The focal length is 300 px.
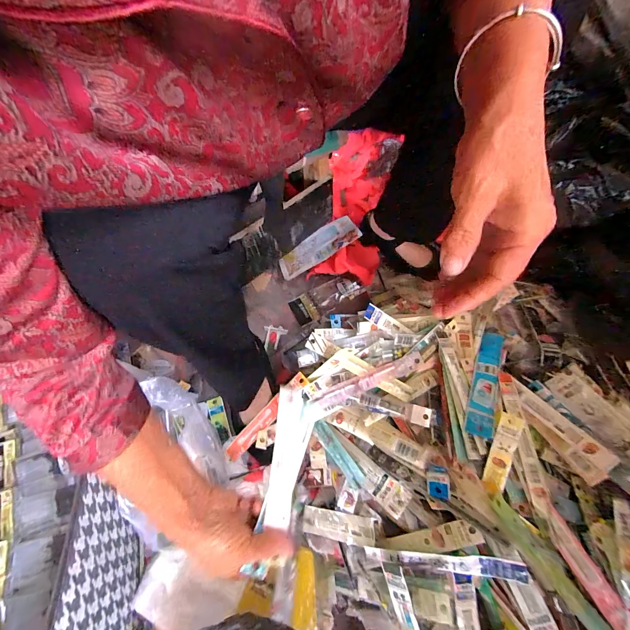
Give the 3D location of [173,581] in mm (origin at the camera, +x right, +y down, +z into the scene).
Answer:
(-185, 349, 390)

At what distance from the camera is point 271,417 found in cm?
47.4

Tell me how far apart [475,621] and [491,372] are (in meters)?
0.299

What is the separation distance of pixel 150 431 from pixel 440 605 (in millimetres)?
364

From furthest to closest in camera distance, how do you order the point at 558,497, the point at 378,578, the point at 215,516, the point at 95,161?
the point at 558,497 → the point at 378,578 → the point at 215,516 → the point at 95,161

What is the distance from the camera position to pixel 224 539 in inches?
11.10

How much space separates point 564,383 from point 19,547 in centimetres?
75.9

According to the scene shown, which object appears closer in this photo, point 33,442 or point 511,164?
point 511,164

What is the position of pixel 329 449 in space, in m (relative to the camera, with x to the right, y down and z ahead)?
(0.021, 0.202, 0.448)

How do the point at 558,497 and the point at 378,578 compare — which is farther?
the point at 558,497

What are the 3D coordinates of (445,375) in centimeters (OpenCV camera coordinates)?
(19.3, 9.0, 44.0)

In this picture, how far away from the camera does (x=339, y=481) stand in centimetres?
42.8

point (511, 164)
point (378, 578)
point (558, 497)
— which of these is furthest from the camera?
point (558, 497)

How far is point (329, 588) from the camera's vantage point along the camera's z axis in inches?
15.62

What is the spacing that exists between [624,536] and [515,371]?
22.2 centimetres

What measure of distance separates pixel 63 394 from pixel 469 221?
31.8 cm

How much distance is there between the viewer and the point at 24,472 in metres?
0.422

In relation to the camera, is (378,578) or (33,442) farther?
(33,442)

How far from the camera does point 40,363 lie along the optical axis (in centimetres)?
20.9

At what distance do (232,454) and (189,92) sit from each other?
1.544ft

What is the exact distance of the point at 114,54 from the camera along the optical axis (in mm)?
115

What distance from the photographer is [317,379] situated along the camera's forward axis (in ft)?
1.508

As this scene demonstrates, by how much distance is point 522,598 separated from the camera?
333mm
